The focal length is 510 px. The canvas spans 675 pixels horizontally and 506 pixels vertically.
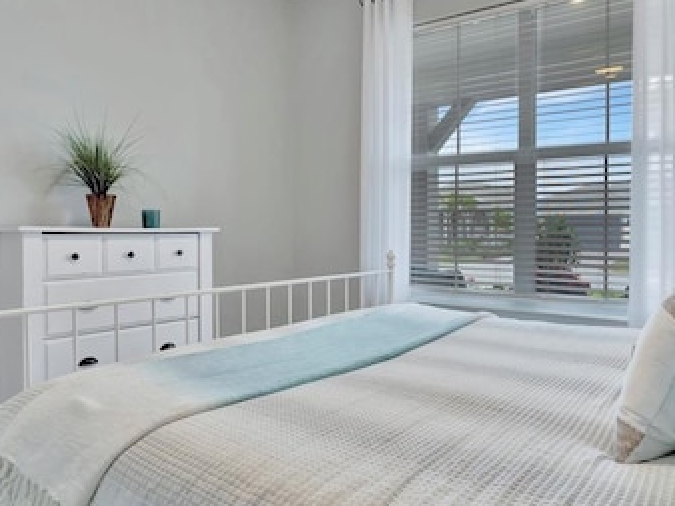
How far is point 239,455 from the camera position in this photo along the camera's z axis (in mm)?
877

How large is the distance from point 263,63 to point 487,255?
1968 millimetres

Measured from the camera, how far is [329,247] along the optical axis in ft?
11.6

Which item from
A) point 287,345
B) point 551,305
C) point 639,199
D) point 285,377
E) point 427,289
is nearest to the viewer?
point 285,377

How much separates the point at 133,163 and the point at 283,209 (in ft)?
3.27

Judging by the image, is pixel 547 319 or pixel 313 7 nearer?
pixel 547 319

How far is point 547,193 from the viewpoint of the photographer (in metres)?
2.56

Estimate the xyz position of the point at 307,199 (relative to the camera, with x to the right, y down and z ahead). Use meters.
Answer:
(-0.16, -0.38, 3.67)

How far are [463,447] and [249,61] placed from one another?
3140 mm

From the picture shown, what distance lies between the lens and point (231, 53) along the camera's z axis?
3.37 m

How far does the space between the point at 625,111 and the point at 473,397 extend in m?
1.90

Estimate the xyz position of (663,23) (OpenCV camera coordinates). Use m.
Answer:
(1.45, -1.03, 1.98)

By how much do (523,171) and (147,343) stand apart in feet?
6.61

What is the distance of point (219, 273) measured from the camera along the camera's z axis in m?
3.37

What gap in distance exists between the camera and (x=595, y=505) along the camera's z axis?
2.06ft

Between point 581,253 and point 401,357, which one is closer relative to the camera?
point 401,357

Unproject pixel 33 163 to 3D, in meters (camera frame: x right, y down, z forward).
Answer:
(-1.32, -0.42, 2.69)

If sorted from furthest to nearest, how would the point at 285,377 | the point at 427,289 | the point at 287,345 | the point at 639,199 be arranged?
the point at 427,289 > the point at 639,199 > the point at 287,345 > the point at 285,377

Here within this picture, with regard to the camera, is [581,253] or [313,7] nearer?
[581,253]

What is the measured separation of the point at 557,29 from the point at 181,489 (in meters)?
2.64

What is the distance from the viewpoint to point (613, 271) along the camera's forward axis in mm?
2315

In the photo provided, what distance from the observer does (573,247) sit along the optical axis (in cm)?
246

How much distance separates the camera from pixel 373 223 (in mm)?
3113
